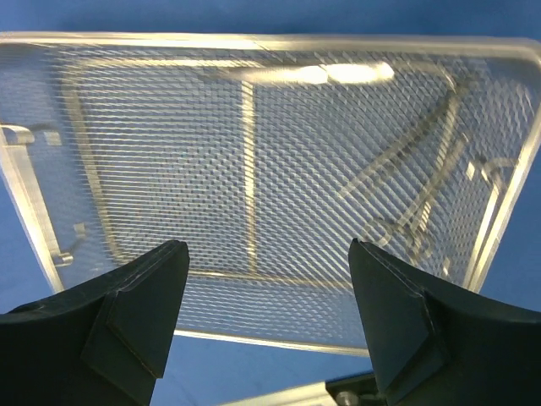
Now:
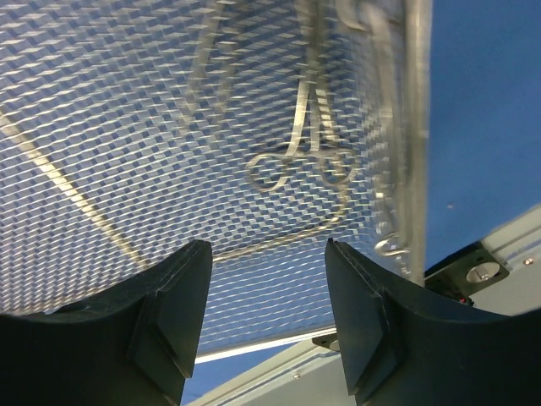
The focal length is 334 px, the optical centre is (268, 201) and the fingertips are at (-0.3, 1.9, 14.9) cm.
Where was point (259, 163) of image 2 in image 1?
[372, 225]
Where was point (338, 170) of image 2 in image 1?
[416, 248]
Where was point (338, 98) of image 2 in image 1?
[436, 204]
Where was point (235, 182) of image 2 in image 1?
[351, 231]
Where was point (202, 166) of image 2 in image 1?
[338, 214]
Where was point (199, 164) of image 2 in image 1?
[338, 212]
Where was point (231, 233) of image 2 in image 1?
[327, 265]
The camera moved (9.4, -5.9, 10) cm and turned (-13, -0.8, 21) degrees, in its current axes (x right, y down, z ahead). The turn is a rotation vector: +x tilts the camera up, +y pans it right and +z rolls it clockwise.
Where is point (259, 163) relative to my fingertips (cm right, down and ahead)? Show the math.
Same point in image 1: (372, 225)
Lens distortion: small
With the camera's turn undone = (372, 225) rotated by (13, 0.8, -21) degrees = (367, 109)
Disparity in x = 367 - 259 = 108 px
Pixels from centre = 367 - 268 = 99 px
Depth = (focal length × move right - pixels from centre × move ahead) / disparity = (334 × 9.4 - 99 × 10) / 108 = (3139.6 - 990) / 108 = 2149.6 / 108 = 19.9 cm
Right of the camera = (x - centre x) × depth / focal length = (259 - 268) × 19.9 / 334 = -0.5 cm
Down from the camera = (y - centre y) × depth / focal length = (163 - 201) × 19.9 / 334 = -2.3 cm
Offset = (right, down, depth) - fingertips = (-0.5, -2.3, 19.9) - (-0.3, 1.9, 14.9) = (-0.2, -4.2, 5.0) cm
Between the fingers? no
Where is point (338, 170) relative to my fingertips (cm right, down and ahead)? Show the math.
Same point in image 1: (416, 248)
Lens distortion: small
With the camera's turn undone = (416, 248) rotated by (13, 0.8, -21) degrees = (417, 115)
Disparity in x = 417 - 338 = 79 px
Pixels from centre = 417 - 268 = 149 px
Depth = (focal length × move right - pixels from centre × move ahead) / disparity = (334 × 9.4 - 149 × 10) / 79 = (3139.6 - 1490) / 79 = 1649.6 / 79 = 20.9 cm
Right of the camera = (x - centre x) × depth / focal length = (338 - 268) × 20.9 / 334 = 4.4 cm
Down from the camera = (y - centre y) × depth / focal length = (170 - 201) × 20.9 / 334 = -1.9 cm
Offset = (right, down, depth) - fingertips = (4.4, -1.9, 20.9) - (-0.3, 1.9, 14.9) = (4.7, -3.8, 6.0) cm
Between the fingers? no
